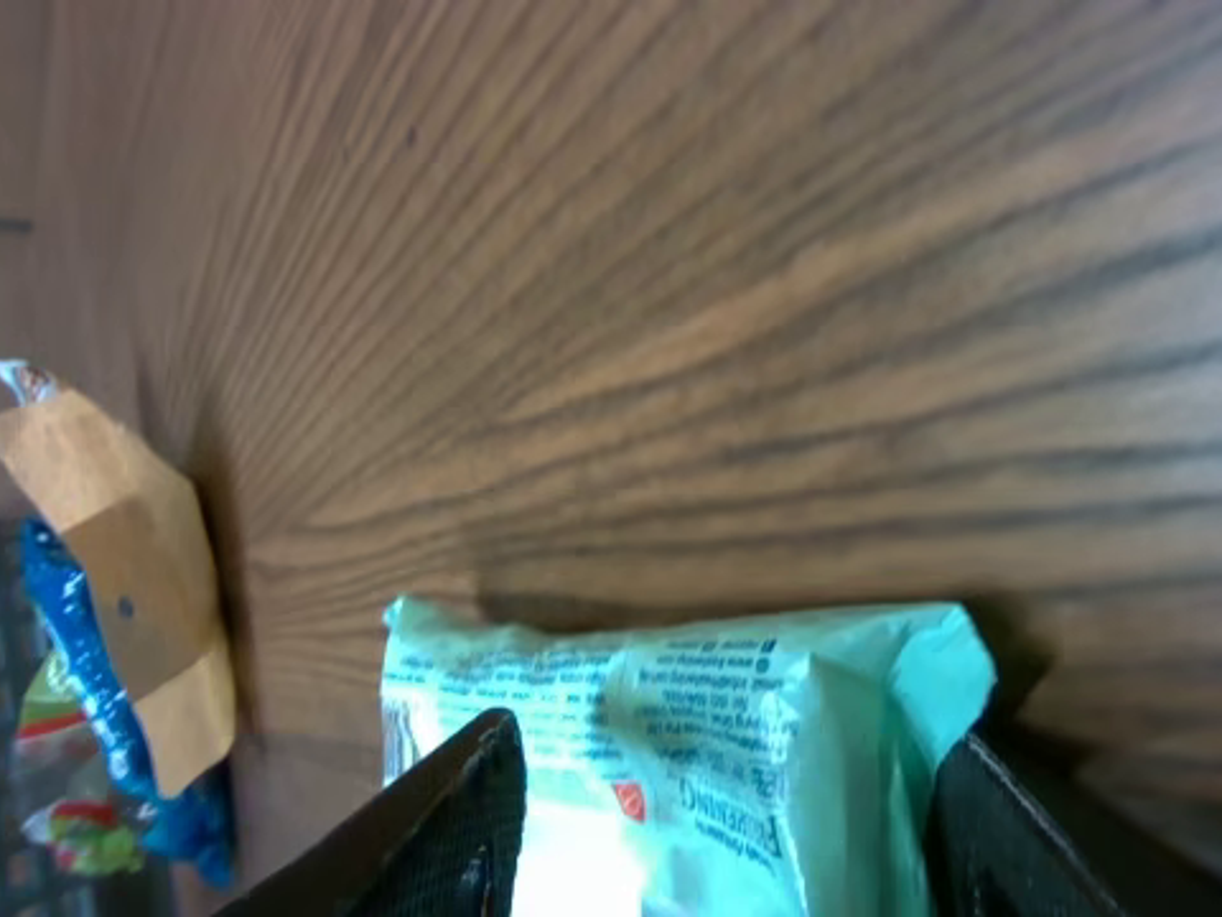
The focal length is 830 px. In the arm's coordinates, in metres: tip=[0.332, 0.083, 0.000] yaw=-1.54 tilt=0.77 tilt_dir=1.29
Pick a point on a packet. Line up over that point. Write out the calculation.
Packet: at (686, 739)
Spot straight below the gripper: (728, 758)
Offset right in the image ≈ -0.009 m
Offset up in the image ≈ -0.002 m
Image right, in the arm's axes = (cos(yaw), sin(yaw)) = (cos(-1.54), sin(-1.54)) = (0.031, -1.000)
Image up, in the arm's axes = (-sin(yaw), cos(yaw)) = (1.000, 0.031)
Move = offset right * image right + offset up * image up = -0.009 * (0.031, -1.000) + (-0.002) * (1.000, 0.031) = (-0.002, 0.009) m
Target = tip + move = (0.332, 0.083) + (-0.002, 0.009) = (0.330, 0.092) m
Length of the move = sqrt((-0.002)^2 + 0.009^2) = 0.009 m
Already lined up (within 0.02 m)? 0.009 < 0.02, so yes
